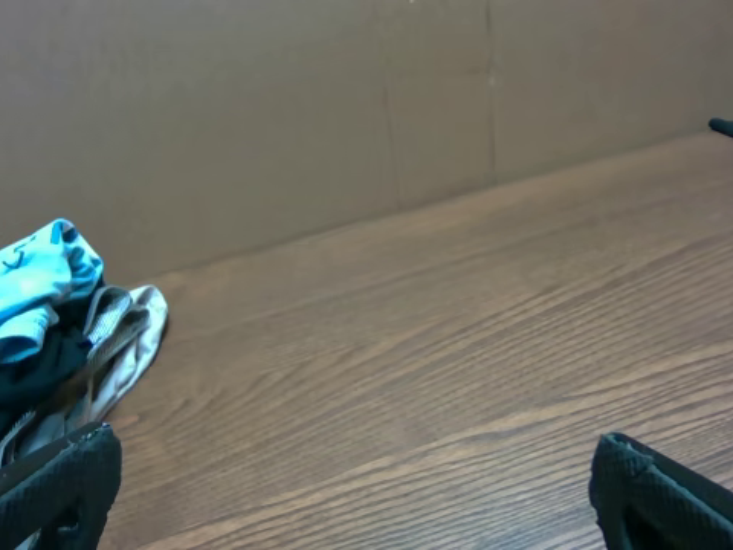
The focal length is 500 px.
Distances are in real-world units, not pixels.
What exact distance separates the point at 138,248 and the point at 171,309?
108mm

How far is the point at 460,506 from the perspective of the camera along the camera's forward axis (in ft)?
0.897

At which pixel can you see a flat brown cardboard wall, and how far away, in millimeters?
(252, 122), 559 millimeters

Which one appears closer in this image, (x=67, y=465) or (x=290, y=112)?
(x=67, y=465)

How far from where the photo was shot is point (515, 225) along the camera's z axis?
0.569 metres

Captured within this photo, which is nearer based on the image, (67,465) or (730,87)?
(67,465)

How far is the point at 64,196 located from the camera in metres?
0.531

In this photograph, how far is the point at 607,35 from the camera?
25.66 inches

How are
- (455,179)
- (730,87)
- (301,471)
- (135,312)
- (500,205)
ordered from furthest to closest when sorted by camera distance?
1. (730,87)
2. (455,179)
3. (500,205)
4. (135,312)
5. (301,471)

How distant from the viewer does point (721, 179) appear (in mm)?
592

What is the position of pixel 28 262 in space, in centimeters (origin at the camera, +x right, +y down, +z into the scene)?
(-23.3, -0.9, 33.5)

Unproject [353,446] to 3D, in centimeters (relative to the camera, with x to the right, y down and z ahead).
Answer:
(-0.8, 11.2, 32.2)

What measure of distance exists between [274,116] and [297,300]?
0.218 meters

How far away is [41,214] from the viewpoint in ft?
1.743

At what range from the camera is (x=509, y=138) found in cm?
67.1

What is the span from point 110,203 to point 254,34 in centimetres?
24.3

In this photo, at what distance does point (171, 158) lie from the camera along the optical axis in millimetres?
548

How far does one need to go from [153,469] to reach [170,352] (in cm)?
14.1
